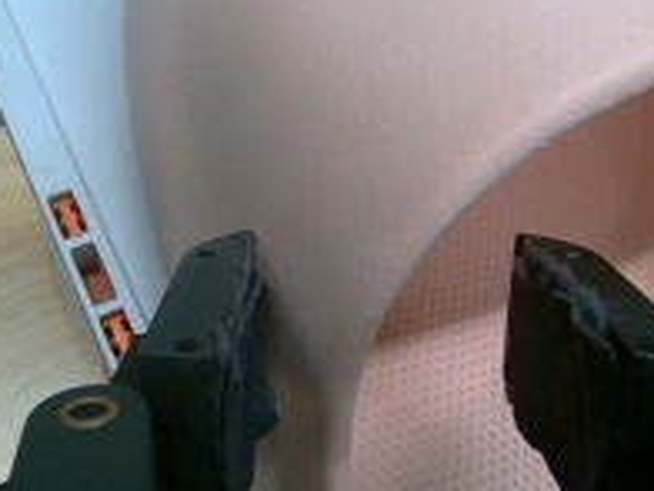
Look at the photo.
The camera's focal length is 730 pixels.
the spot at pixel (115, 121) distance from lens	0.157 meters
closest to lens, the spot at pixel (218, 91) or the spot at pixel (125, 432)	the spot at pixel (125, 432)
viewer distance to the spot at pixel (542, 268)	0.100 meters
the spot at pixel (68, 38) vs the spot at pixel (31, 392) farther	the spot at pixel (31, 392)
